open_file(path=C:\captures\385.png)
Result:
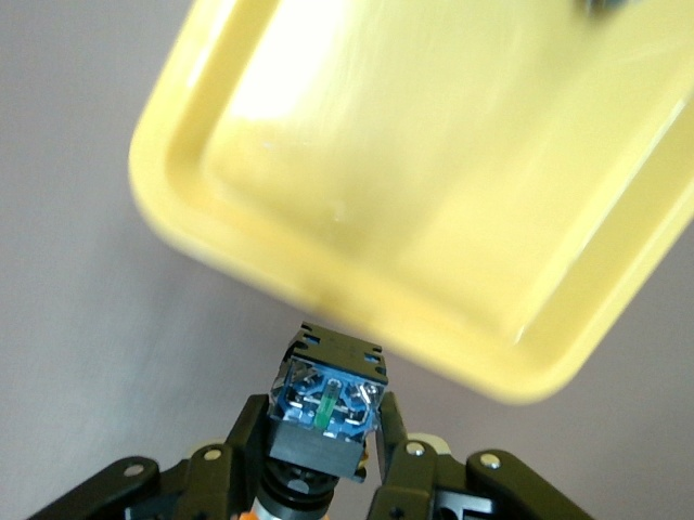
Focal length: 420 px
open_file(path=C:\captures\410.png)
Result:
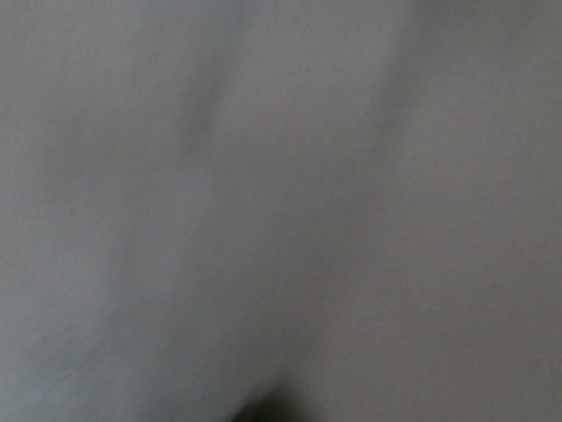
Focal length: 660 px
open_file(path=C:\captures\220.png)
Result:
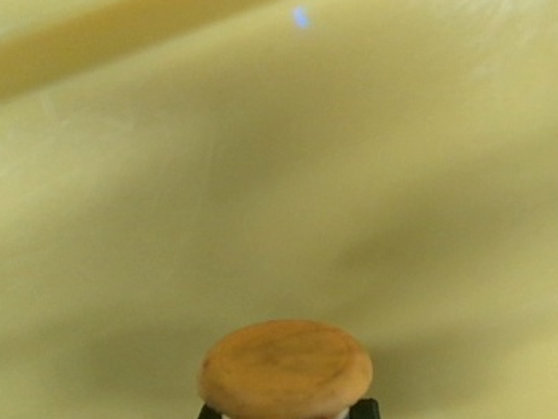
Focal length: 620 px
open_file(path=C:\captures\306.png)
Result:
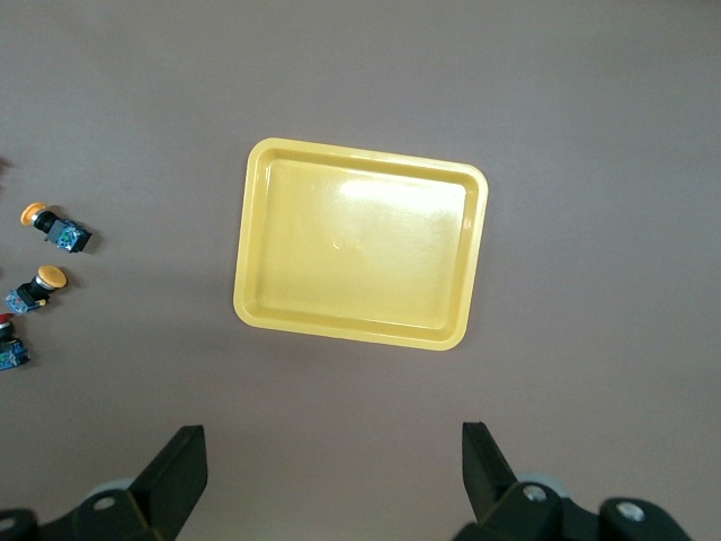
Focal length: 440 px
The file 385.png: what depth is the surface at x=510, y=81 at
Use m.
0.219
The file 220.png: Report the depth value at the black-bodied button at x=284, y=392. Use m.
0.124
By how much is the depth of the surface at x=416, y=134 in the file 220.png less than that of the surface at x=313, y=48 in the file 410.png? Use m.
0.080
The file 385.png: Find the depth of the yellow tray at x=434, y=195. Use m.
0.231
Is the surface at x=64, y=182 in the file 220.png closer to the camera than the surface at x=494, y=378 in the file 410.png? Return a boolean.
true
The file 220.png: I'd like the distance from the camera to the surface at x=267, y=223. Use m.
0.173
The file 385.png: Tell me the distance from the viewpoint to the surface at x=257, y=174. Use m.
0.211
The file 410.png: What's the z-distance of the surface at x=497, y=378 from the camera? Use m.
0.287
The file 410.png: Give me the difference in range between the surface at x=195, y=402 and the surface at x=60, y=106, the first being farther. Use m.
0.039
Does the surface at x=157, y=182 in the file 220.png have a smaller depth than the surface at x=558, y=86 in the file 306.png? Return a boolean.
true
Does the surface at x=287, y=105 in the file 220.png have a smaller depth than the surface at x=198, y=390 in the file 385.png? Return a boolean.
true
